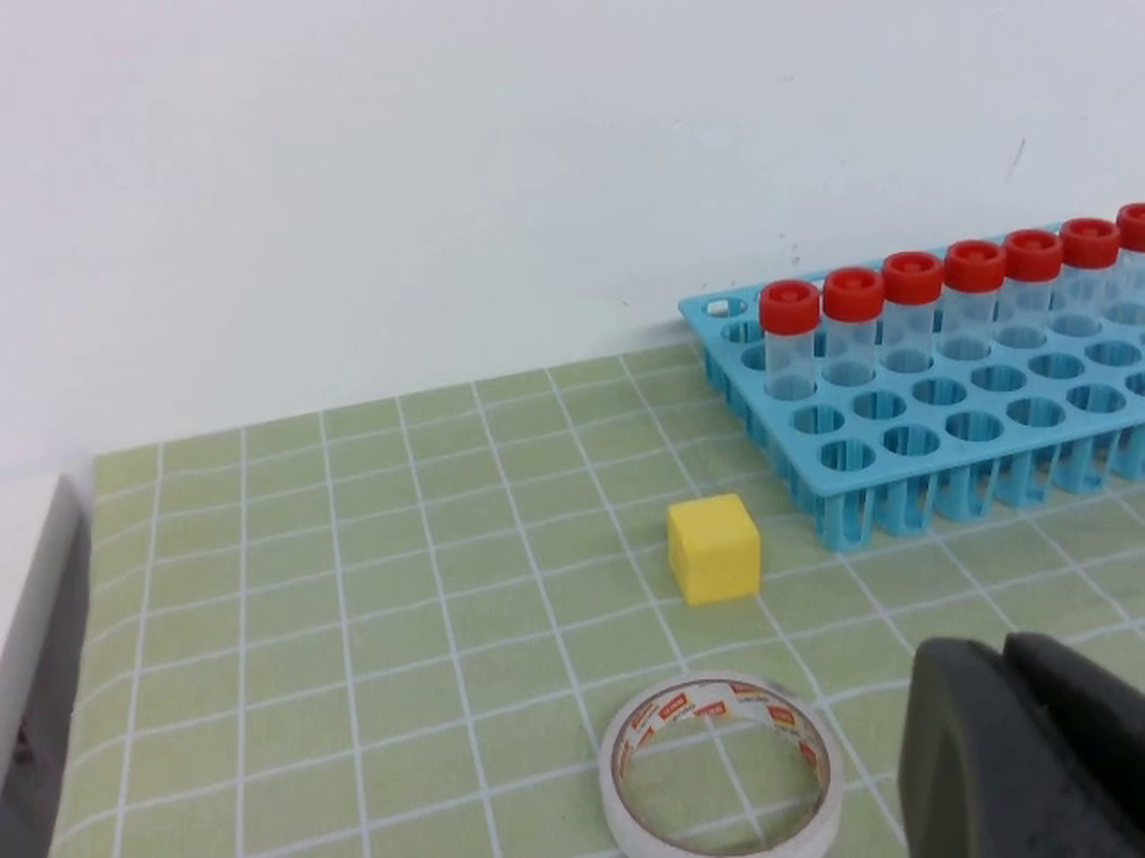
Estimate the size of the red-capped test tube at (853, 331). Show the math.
Physical span ≈ 6.3 cm
Opposite edges: (853, 269), (853, 385)
Span in the image = 385 − 269 = 116 px
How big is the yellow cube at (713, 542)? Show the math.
Physical span ≈ 4.9 cm
Opposite edges: (706, 499), (724, 598)
Span in the image = √((724 − 706)² + (598 − 499)²) = 101 px
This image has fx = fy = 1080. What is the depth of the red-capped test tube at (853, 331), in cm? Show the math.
Depth = focal length × physical span ÷ span in the image = 1080 × 6.3 ÷ 116 = 58.7 cm
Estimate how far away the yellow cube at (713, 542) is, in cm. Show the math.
Depth = focal length × physical span ÷ span in the image = 1080 × 4.9 ÷ 101 = 52.4 cm
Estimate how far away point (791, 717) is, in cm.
45.3
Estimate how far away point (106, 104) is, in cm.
58.3
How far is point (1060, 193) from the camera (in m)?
0.721
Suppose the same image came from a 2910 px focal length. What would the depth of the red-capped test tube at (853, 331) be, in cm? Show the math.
Depth = focal length × physical span ÷ span in the image = 2910 × 6.3 ÷ 116 = 158.0 cm
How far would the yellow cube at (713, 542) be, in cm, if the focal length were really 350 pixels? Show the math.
Depth = focal length × physical span ÷ span in the image = 350 × 4.9 ÷ 101 = 17.0 cm
